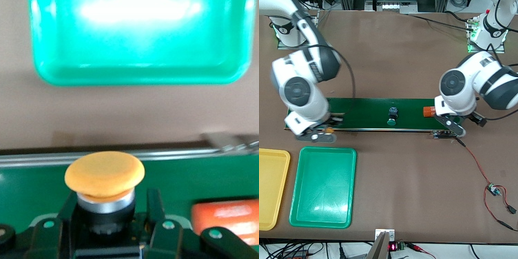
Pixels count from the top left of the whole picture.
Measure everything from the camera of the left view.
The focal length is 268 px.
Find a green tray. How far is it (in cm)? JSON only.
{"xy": [140, 9], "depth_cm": 31.8}
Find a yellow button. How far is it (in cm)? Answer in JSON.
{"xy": [105, 178], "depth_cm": 12.6}
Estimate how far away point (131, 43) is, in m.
0.33
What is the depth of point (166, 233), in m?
0.11
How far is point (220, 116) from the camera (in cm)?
35.8
